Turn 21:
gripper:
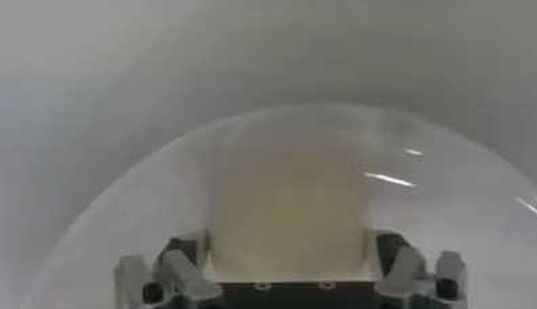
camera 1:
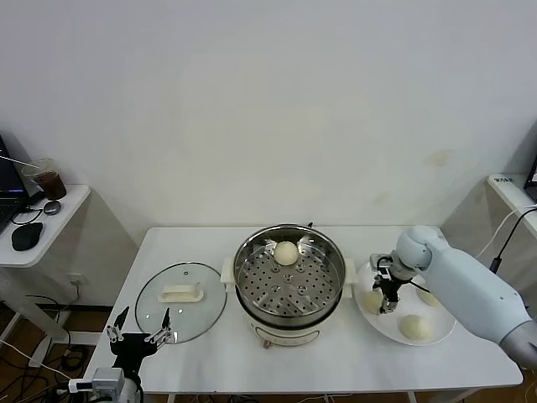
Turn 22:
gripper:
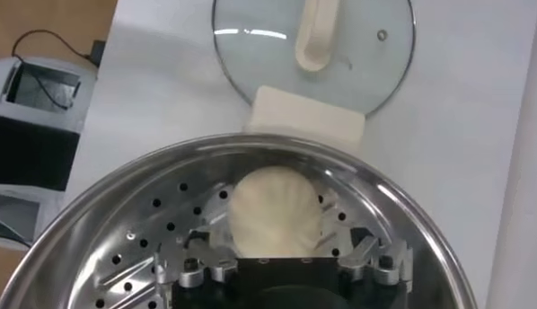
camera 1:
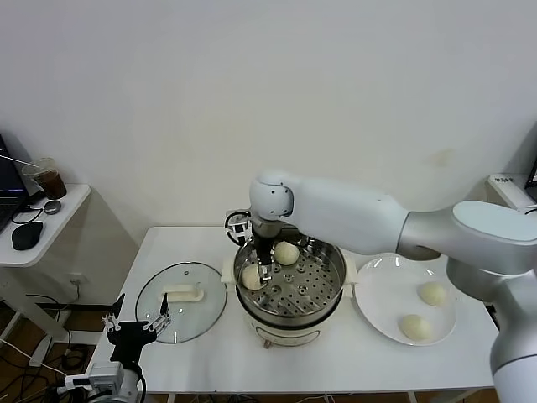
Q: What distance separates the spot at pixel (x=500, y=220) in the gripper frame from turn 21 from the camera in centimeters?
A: Approx. 23.0 centimeters.
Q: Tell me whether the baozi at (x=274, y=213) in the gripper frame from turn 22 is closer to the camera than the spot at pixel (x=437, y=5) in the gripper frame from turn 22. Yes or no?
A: Yes.
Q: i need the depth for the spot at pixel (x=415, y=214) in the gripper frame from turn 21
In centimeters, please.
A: Approx. 23.4 centimeters.
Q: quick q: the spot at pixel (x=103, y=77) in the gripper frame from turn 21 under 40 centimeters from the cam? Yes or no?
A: Yes.
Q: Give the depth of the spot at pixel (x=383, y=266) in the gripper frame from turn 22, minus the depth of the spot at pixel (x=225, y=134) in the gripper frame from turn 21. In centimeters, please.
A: -6.3 centimeters.
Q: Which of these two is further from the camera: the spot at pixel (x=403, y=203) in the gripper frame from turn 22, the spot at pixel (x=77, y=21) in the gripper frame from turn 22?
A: The spot at pixel (x=77, y=21) in the gripper frame from turn 22.
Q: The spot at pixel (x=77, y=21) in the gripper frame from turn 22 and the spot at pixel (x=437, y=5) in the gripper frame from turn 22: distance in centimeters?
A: Approx. 122.1 centimeters.
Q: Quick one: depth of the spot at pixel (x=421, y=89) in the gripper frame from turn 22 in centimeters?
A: Approx. 42.3 centimeters.
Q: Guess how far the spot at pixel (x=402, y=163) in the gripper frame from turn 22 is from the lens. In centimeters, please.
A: Approx. 41.4 centimeters.
